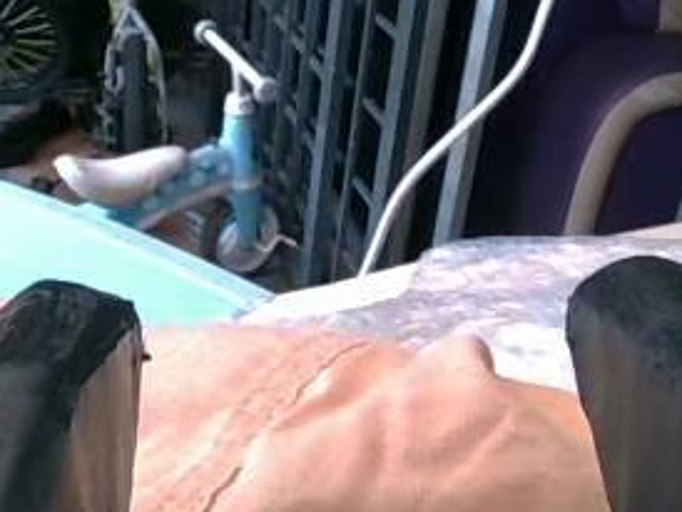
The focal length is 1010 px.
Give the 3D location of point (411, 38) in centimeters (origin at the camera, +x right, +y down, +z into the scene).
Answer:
(9.4, -29.0, 133.6)

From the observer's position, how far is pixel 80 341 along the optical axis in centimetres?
8.2

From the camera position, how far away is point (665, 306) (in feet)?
0.29

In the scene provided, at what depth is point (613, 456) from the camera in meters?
0.10

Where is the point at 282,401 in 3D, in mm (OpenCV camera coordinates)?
(-10, 25, 177)

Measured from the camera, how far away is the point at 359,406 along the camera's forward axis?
0.559 ft

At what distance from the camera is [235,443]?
0.550 ft

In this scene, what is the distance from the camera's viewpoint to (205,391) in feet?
0.61

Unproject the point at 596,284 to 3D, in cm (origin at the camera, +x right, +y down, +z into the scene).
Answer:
(2.6, 0.3, 10.3)

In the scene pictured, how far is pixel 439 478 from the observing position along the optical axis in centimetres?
15.3

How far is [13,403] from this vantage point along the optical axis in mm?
70

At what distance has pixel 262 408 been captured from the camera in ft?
0.58
